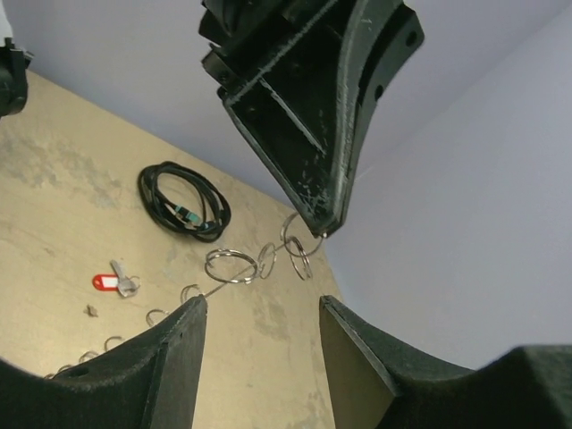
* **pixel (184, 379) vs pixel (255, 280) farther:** Pixel (255, 280)
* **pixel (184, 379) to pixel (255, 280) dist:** 590 millimeters
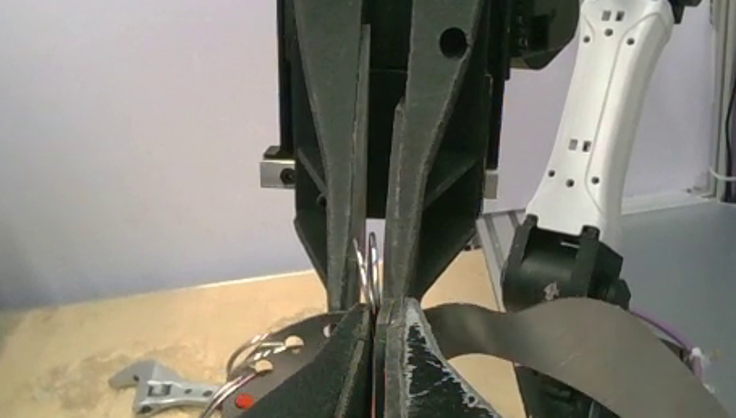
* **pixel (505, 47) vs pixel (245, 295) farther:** Pixel (245, 295)
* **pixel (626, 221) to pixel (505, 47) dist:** 617 millimeters
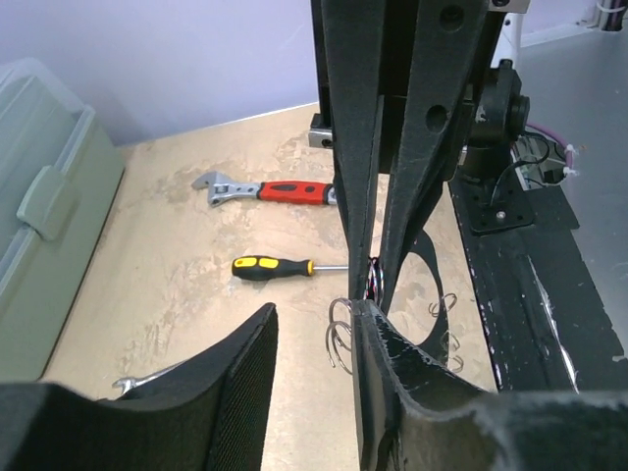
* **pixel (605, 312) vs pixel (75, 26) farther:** Pixel (75, 26)
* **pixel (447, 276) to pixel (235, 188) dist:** 334 millimeters
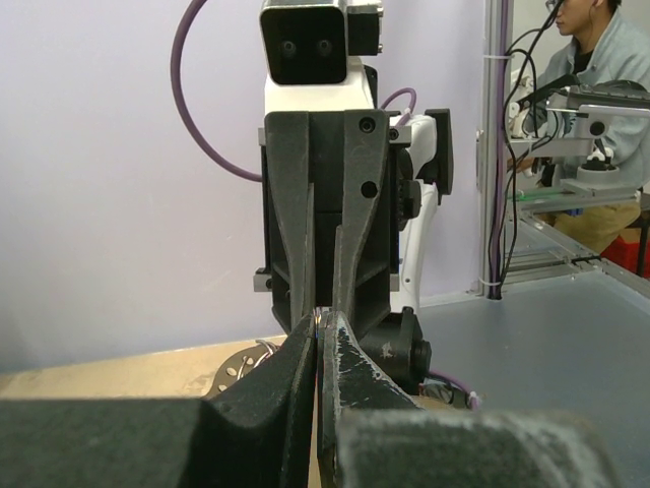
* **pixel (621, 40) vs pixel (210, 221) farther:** Pixel (621, 40)
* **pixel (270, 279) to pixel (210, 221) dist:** 523 millimeters
